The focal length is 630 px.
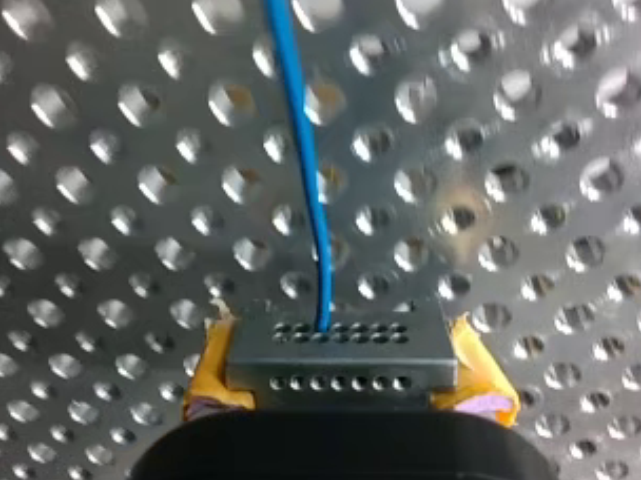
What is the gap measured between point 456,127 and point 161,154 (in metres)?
0.067

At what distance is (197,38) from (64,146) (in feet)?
0.139

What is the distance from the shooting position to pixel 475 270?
6.09 inches

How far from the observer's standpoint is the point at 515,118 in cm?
13.4

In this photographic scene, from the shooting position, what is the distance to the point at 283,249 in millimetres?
157

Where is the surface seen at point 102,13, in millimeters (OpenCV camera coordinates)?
(-44, -46, 131)

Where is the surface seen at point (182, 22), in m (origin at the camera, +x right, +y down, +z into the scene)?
(-0.028, -0.044, 0.130)

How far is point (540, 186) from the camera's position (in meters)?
0.141

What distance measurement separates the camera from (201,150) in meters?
0.145

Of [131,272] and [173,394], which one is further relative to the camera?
[173,394]

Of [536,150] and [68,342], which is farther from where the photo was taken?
[68,342]

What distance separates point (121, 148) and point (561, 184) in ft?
0.327

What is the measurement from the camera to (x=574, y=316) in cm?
16.0

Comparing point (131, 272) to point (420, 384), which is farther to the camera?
point (131, 272)

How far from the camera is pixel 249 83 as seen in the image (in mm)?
135

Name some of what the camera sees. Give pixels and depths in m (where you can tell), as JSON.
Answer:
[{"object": "grey drilled plate", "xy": [344, 356], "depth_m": 0.108}, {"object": "blue cable", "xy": [302, 142]}]

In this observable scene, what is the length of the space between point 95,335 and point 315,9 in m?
0.110

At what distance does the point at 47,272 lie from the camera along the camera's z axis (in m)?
0.168
